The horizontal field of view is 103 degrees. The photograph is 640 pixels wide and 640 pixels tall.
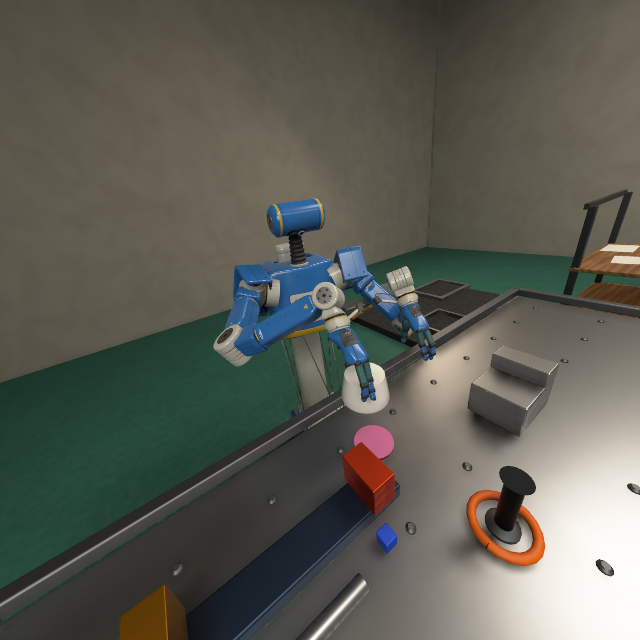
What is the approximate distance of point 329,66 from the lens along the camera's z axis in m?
4.185

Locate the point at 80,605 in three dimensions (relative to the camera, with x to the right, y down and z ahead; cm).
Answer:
(-45.7, 54.5, 48.0)

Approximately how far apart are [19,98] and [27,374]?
3106 mm

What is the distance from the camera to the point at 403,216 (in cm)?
613.5

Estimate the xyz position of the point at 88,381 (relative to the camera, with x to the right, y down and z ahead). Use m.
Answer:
(-2.633, 0.699, 2.863)

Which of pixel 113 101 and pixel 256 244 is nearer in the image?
pixel 113 101

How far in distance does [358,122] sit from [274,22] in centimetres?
187.8

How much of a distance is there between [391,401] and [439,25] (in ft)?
26.006

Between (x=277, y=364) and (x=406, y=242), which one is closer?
(x=277, y=364)

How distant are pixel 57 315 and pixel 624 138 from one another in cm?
824.5

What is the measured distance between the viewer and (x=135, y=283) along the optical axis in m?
3.574

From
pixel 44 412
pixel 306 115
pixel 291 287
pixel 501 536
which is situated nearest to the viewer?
pixel 501 536

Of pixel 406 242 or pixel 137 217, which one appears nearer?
pixel 137 217

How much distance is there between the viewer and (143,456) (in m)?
1.826

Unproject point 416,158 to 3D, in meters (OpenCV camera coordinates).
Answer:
(2.235, -3.740, 5.829)

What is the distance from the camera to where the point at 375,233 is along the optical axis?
5793 mm

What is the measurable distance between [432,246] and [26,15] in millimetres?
7361

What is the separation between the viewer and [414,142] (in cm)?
565.9

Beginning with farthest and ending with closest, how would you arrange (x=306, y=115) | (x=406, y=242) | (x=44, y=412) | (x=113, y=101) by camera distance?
(x=406, y=242) → (x=306, y=115) → (x=113, y=101) → (x=44, y=412)

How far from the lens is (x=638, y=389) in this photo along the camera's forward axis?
0.757 metres

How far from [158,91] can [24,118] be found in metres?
1.405

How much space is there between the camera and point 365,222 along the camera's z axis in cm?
554.1

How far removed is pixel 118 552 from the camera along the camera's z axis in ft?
1.808
